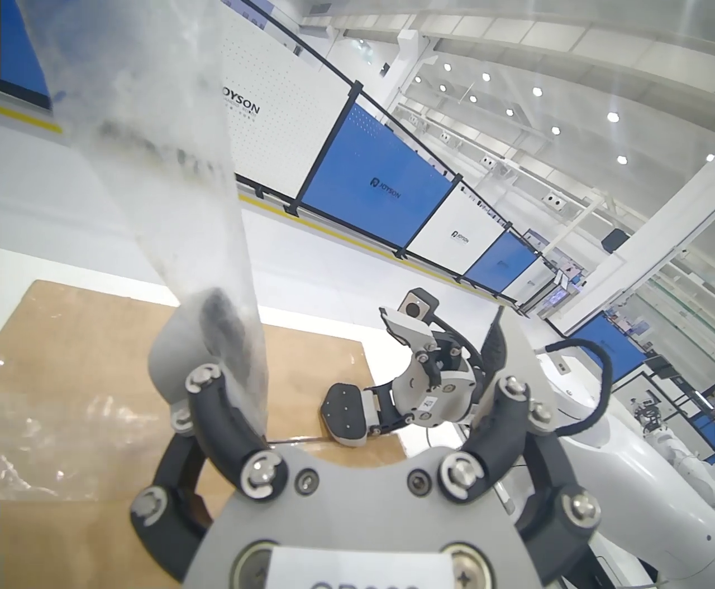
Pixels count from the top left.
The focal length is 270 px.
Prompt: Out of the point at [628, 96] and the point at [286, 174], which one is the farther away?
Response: The point at [628, 96].

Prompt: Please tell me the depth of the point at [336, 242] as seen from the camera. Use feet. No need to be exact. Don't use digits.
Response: Eight feet.

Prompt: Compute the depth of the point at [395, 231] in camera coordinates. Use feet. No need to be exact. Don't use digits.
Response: Ten feet.

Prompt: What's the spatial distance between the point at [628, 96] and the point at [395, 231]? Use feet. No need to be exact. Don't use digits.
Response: Twenty-five feet.

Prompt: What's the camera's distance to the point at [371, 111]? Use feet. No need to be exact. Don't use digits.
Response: Seven feet.

